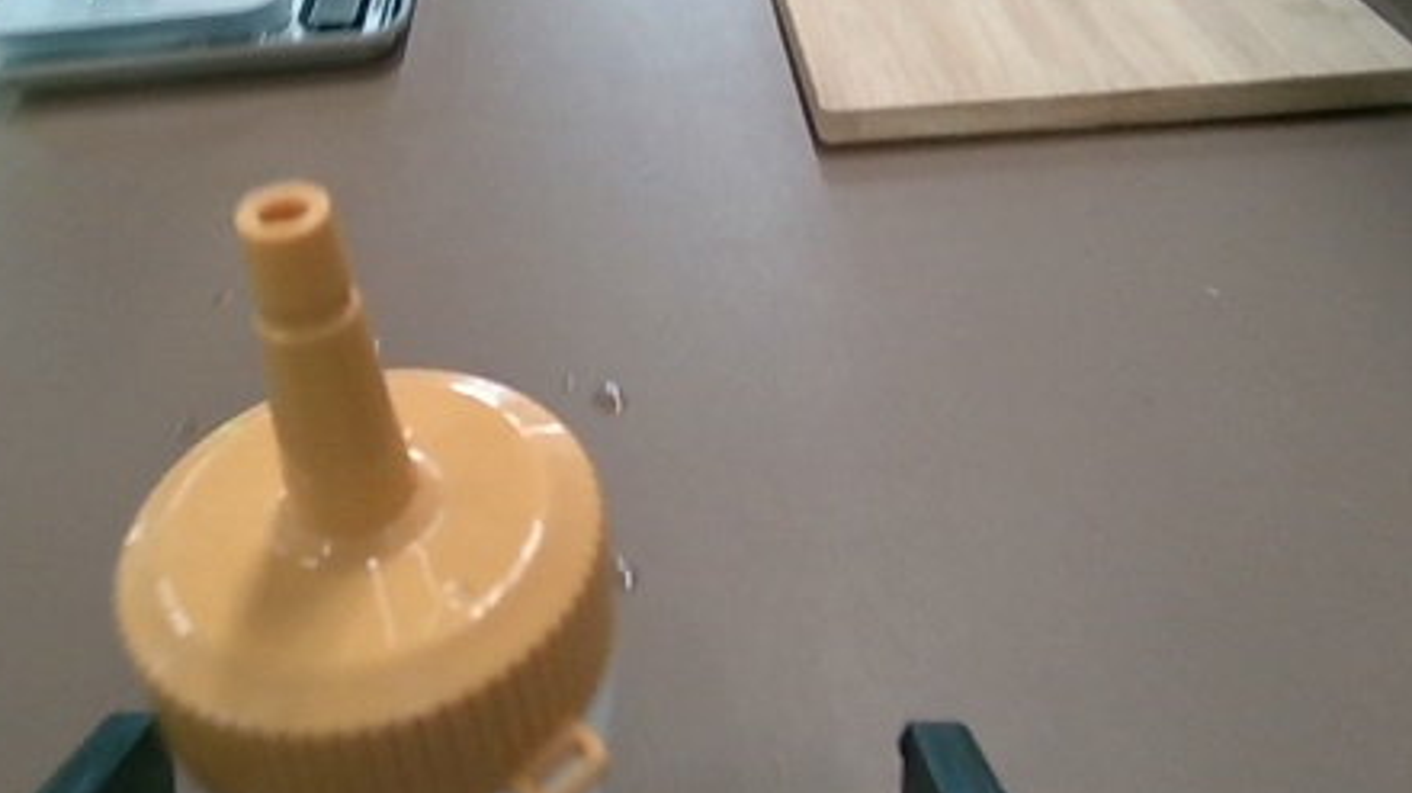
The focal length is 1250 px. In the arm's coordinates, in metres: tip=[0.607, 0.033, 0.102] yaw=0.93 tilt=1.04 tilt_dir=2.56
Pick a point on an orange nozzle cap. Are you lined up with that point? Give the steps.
Orange nozzle cap: pixel (370, 595)
Where the gripper would land if it went straight down: (549, 746)
Offset right in the image ≈ -0.011 m
Offset up in the image ≈ -0.014 m, after correcting for the viewing angle (in raw pixels, the point is above the landing spot)
Image right, in the arm's axes = (cos(yaw), sin(yaw)) = (cos(0.93), sin(0.93)) = (0.598, 0.802)
Image up, in the arm's axes = (-sin(yaw), cos(yaw)) = (-0.802, 0.598)
Move = offset right * image right + offset up * image up = -0.011 * (0.598, 0.802) + (-0.014) * (-0.802, 0.598) = (0.005, -0.017) m
Goal = tip + move = (0.607, 0.033) + (0.005, -0.017) = (0.612, 0.016) m
Distance to move = sqrt(0.005^2 + (-0.017)^2) = 0.018 m
Lined up (within 0.02 m)? 0.018 < 0.02, so yes
